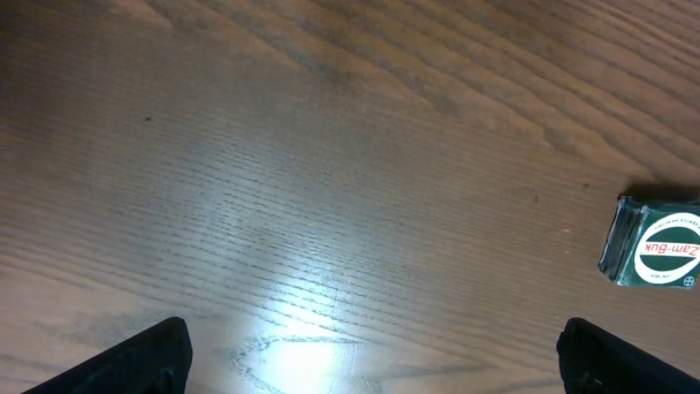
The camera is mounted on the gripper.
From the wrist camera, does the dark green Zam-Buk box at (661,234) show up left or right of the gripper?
Right

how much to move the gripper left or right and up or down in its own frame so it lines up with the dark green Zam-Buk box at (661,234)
Right: 8.0 inches and down: 2.3 inches

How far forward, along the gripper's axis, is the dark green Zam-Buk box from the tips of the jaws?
Approximately 6.0 inches

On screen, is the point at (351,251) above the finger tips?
Yes

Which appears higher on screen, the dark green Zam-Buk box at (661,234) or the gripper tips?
The dark green Zam-Buk box at (661,234)

